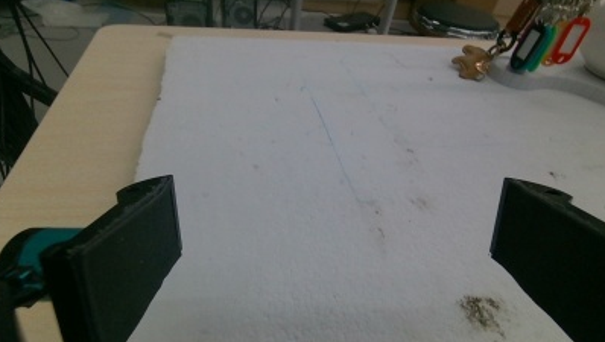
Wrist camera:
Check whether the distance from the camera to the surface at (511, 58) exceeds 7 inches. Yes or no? yes
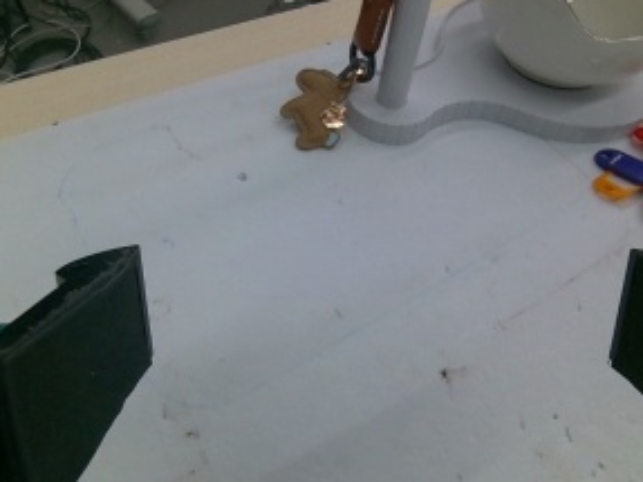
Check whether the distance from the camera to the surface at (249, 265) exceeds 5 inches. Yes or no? yes
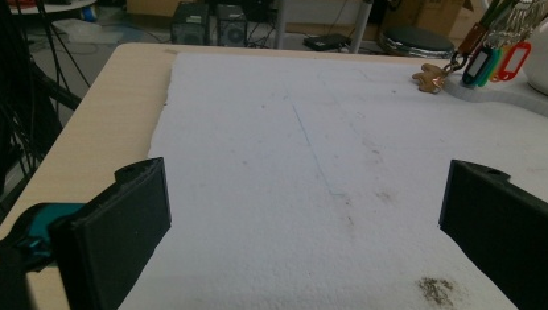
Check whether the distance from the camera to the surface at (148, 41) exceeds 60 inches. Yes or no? yes
